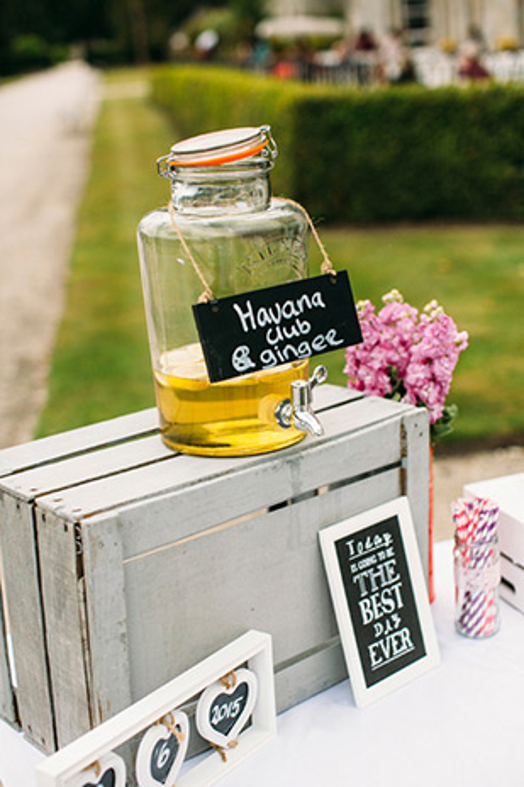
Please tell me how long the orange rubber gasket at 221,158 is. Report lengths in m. 0.10 m.
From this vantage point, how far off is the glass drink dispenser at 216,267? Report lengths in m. 1.56 m.
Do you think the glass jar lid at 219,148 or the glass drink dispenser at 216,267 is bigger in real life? The glass drink dispenser.
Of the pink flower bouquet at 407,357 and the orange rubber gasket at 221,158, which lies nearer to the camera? The orange rubber gasket.
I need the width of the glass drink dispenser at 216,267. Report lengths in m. 0.17 m.
